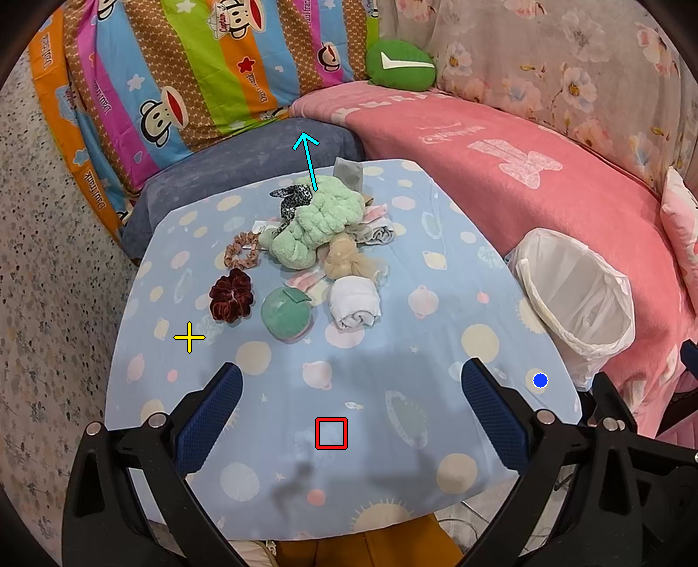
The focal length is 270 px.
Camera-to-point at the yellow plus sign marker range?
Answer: Approximately 33.9 centimetres.
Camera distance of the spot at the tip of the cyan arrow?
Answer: Approximately 83.7 centimetres.
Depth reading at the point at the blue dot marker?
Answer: Approximately 26.1 centimetres.
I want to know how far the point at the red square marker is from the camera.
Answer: Approximately 25.5 centimetres.
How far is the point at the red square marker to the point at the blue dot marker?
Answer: Approximately 26.3 centimetres.
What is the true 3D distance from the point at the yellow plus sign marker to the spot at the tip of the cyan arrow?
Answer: Approximately 78.7 centimetres.
